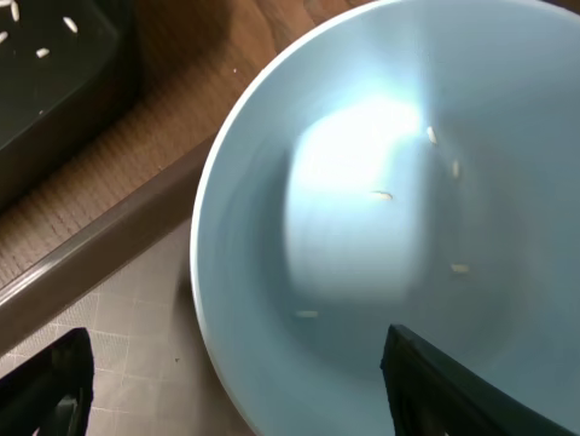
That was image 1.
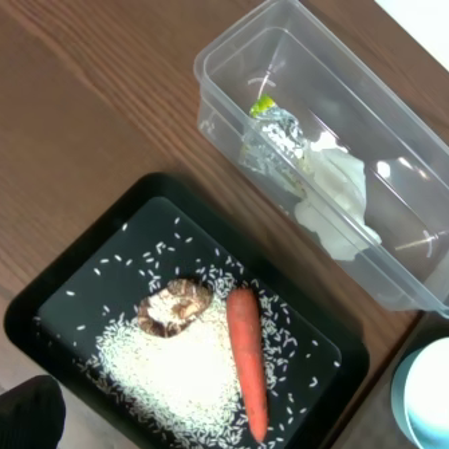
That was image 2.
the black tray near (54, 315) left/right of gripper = Left.
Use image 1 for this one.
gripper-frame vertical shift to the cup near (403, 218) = 0.7 inches up.
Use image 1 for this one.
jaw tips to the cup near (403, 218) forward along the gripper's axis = 1.8 inches.
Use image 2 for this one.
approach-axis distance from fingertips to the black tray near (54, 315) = 9.2 inches.
